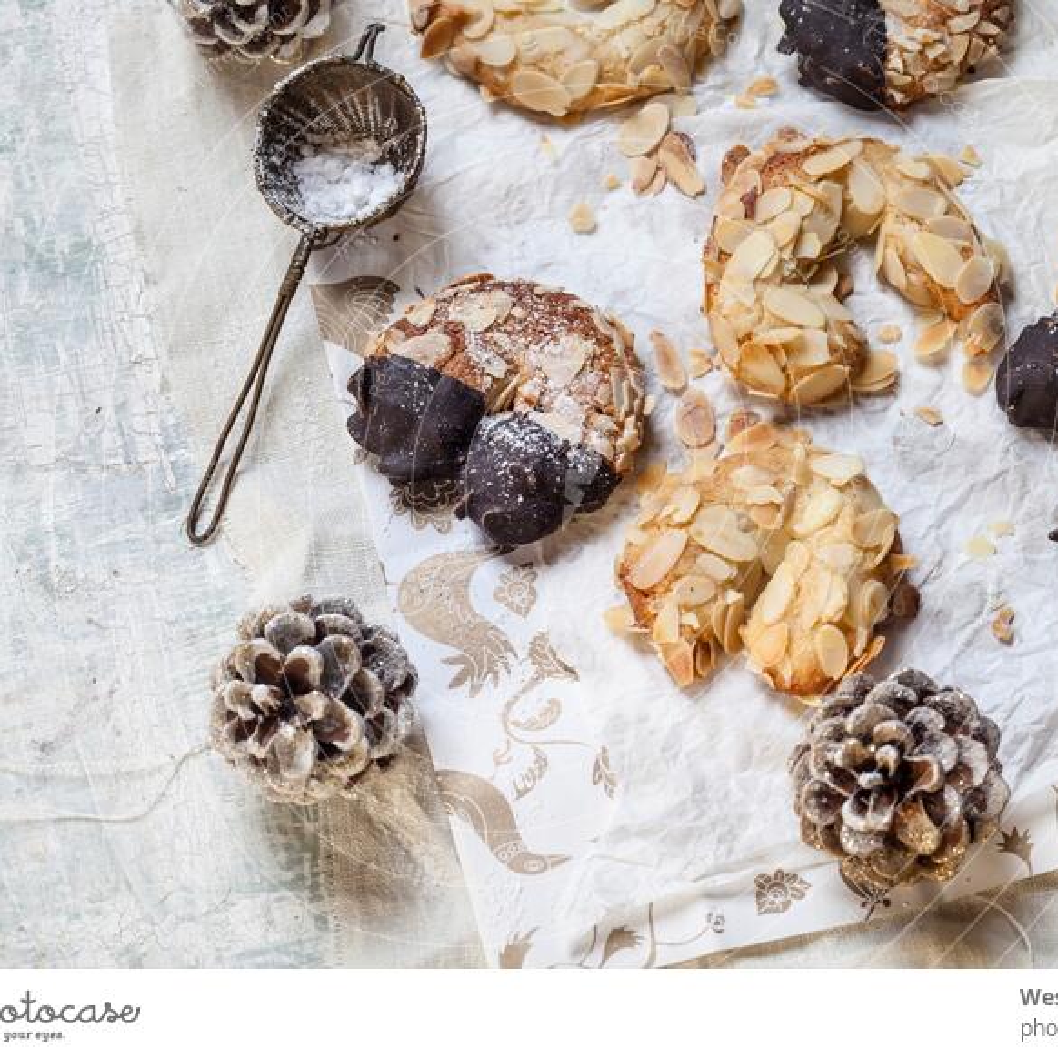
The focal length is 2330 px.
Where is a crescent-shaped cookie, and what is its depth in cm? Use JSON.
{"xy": [811, 275], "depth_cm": 63.4}
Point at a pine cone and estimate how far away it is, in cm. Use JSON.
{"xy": [898, 778], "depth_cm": 57.3}
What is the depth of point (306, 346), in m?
0.651
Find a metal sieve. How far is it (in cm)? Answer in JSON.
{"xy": [277, 149], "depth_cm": 64.4}
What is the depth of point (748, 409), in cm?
63.6
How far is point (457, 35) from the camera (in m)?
0.653
